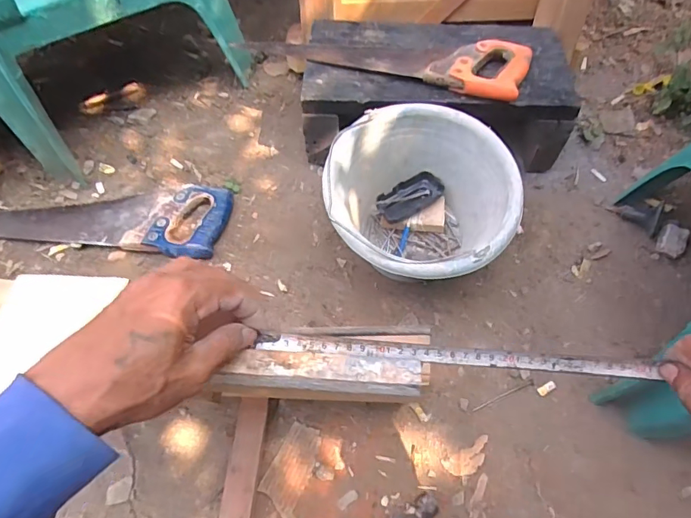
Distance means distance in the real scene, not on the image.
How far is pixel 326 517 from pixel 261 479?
9.4 cm

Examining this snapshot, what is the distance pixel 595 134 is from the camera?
0.799m

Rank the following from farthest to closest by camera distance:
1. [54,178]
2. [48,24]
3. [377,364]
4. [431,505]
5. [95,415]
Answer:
[54,178]
[48,24]
[431,505]
[377,364]
[95,415]

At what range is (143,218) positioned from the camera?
2.493 feet

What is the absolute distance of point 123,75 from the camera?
35.66 inches

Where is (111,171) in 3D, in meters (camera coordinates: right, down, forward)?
(-0.393, -0.147, 0.818)

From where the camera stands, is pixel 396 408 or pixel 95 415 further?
pixel 396 408

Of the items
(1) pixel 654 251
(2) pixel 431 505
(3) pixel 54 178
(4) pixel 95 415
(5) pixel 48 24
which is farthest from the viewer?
(3) pixel 54 178

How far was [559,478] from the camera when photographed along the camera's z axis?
23.05 inches

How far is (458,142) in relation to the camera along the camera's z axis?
661 millimetres

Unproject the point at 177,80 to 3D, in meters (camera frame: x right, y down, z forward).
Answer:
(-0.313, -0.335, 0.900)

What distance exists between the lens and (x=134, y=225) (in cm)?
74.9

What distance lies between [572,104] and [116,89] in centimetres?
77.7

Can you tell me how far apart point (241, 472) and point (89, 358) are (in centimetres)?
37.9

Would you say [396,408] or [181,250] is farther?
[181,250]

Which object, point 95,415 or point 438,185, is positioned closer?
point 95,415

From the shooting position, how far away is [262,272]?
728 millimetres

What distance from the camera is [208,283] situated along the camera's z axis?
320mm

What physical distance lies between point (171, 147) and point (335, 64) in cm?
32.6

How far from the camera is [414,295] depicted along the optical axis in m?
0.704

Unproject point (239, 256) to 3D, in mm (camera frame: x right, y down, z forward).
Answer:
(-163, -3, 740)

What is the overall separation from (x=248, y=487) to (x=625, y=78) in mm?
939

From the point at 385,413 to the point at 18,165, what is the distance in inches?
28.61
